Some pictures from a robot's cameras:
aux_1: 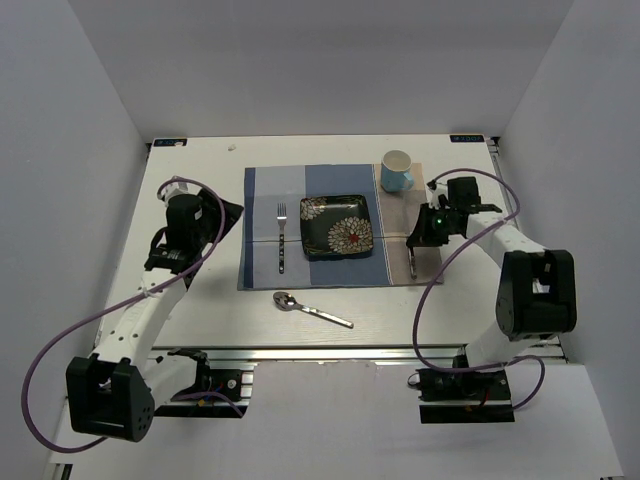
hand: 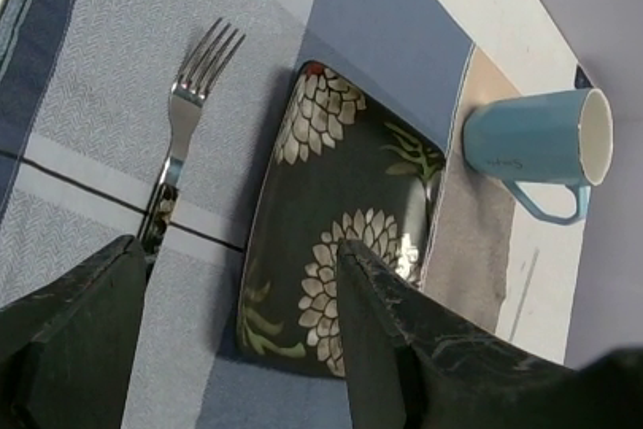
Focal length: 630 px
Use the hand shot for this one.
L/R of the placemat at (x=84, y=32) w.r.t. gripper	left
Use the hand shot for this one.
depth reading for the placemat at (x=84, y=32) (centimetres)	31
